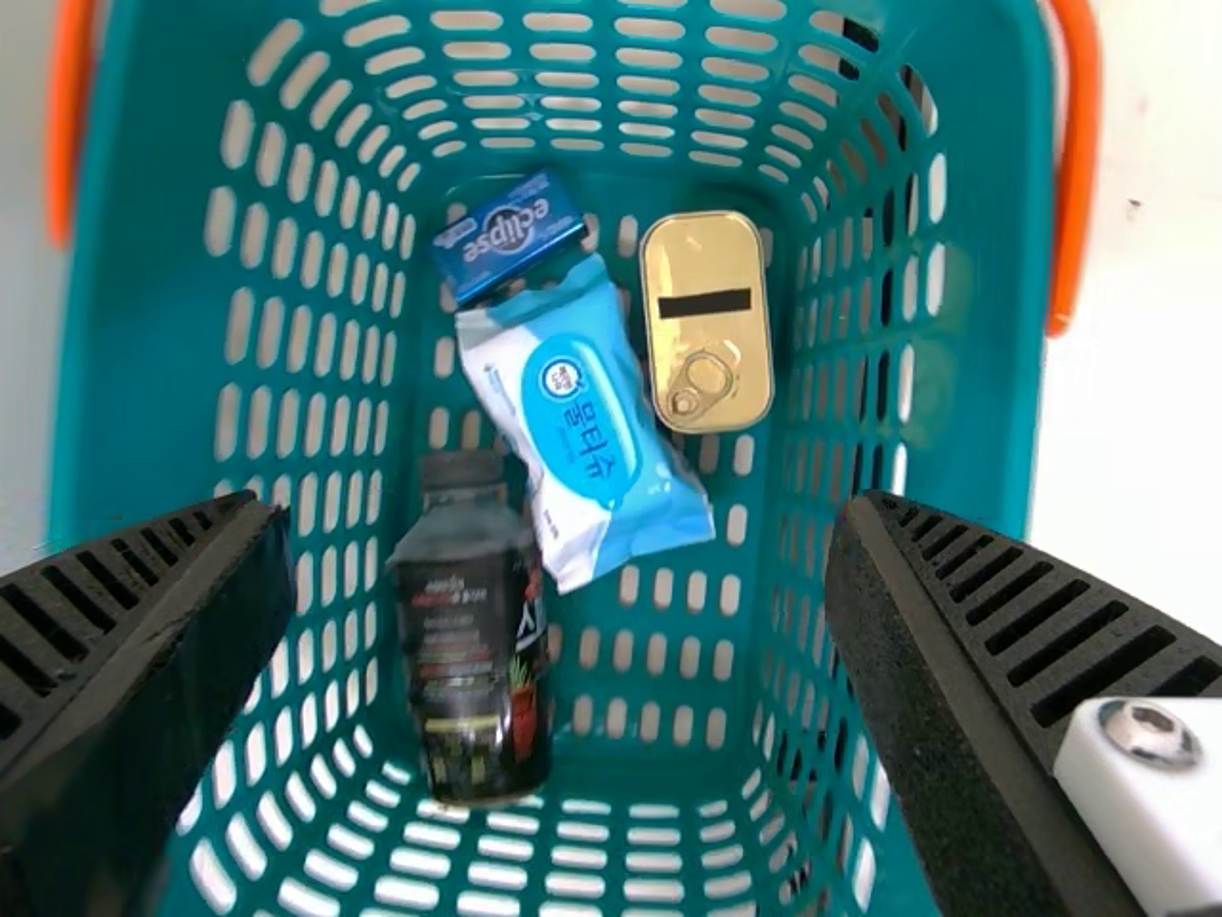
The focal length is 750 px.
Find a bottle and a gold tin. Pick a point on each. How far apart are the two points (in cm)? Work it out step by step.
Bottle: pixel (472, 660), depth ≈ 33.2 cm
Gold tin: pixel (707, 321), depth ≈ 34.4 cm
Gap in the image plane ≈ 18.6 cm
Depth gap = 34.4 - 33.2 = 1.2 cm
Distance = √(gap in the image plane² + depth gap²) = √(18.6² + 1.2²) = 18.6 cm
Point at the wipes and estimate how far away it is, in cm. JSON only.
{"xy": [583, 426], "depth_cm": 33.7}
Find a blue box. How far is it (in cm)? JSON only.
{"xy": [510, 234], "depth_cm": 37.1}
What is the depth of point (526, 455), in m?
0.347
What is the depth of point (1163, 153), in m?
0.247
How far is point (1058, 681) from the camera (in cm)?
7.5
